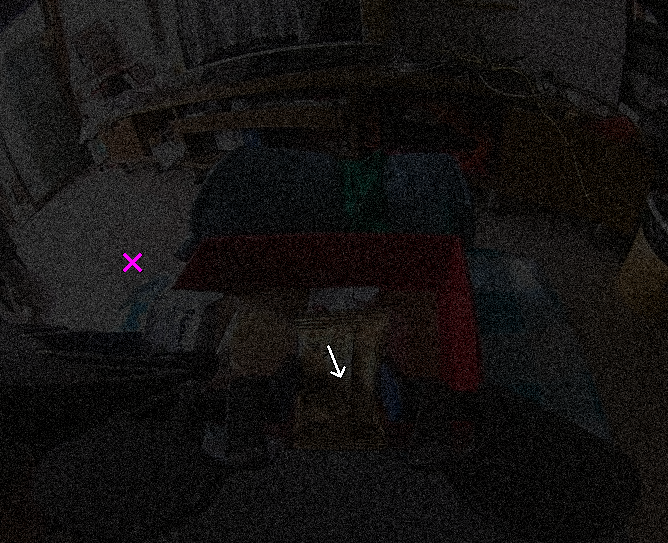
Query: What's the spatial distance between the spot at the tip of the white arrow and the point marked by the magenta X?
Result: about 101.2 centimetres
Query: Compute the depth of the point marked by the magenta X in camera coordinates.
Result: about 87.2 centimetres
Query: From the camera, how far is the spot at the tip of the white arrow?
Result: about 13.4 centimetres
